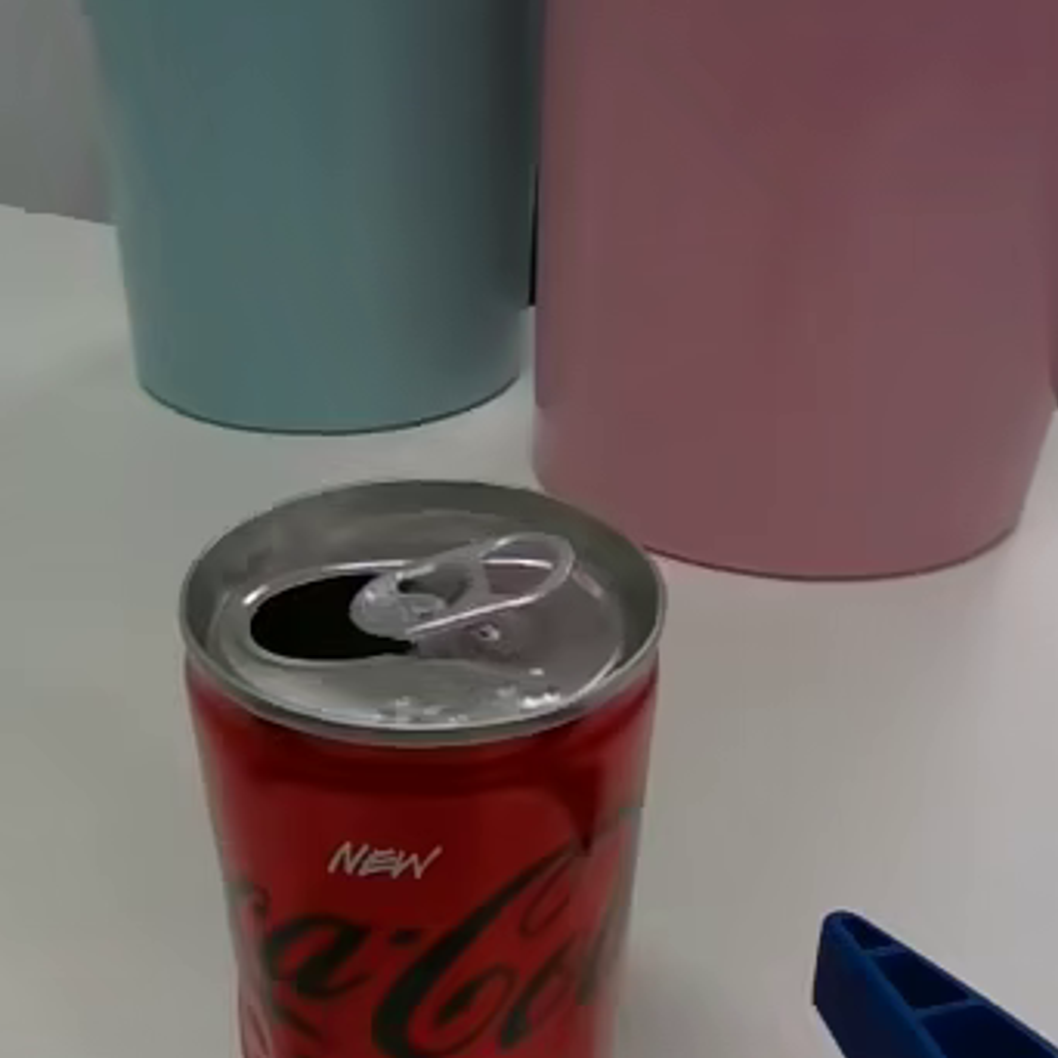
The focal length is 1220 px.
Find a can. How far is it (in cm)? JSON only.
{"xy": [425, 771], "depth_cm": 11.4}
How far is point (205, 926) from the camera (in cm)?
23.0
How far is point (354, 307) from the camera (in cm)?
39.2
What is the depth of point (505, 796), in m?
0.12
